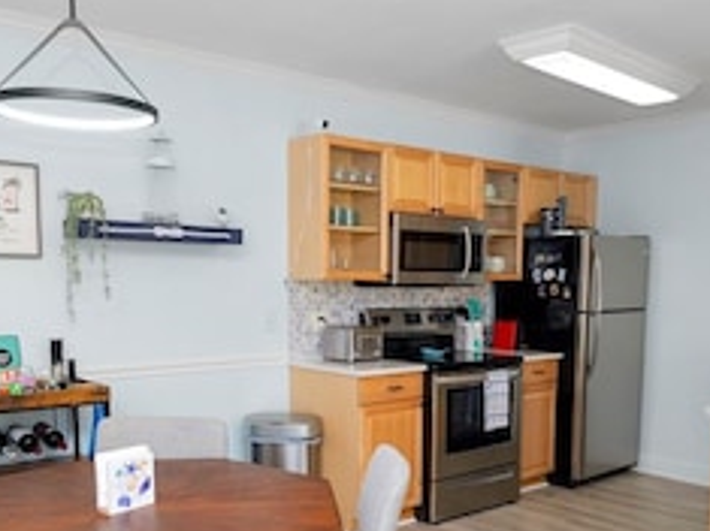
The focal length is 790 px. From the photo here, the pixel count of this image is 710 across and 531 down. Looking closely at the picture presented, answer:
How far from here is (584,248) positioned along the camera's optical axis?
5113 millimetres

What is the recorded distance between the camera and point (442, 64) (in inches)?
174

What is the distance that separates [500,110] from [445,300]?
133 centimetres

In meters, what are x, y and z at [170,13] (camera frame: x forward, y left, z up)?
(3.69, 0.78, 1.06)

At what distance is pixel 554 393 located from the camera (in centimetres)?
515

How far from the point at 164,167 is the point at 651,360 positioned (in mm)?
3574

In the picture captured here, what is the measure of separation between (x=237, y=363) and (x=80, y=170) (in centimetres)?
128

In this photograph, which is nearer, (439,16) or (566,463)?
(439,16)

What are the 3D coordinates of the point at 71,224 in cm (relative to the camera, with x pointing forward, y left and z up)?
(379, 129, 15)

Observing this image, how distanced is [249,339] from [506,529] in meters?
1.79

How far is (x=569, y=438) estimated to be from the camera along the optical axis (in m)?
5.07

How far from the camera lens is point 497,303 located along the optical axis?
5.71 metres

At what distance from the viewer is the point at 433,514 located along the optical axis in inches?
172

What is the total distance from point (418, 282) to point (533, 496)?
5.14ft

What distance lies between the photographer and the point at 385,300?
5168mm

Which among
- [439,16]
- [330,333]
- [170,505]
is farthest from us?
[330,333]

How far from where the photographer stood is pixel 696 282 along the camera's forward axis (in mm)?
5327

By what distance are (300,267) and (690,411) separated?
2871 millimetres

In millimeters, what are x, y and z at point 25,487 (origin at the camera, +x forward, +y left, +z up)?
(2432, 1012, -701)

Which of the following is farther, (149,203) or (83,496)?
(149,203)

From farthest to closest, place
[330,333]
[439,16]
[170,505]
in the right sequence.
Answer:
[330,333], [439,16], [170,505]

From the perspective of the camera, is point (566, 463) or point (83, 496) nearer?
point (83, 496)

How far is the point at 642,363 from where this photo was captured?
5503 millimetres
